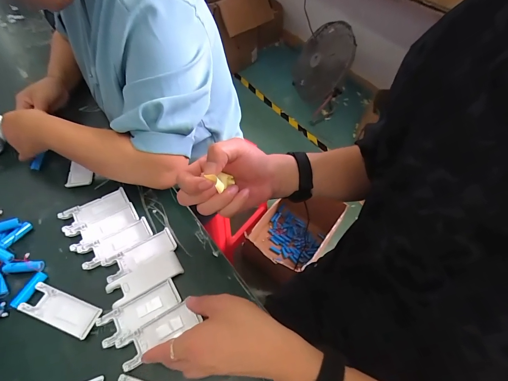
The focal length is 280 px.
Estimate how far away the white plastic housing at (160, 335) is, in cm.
36.7
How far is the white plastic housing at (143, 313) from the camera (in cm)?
37.6
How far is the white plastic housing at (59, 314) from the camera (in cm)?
37.2
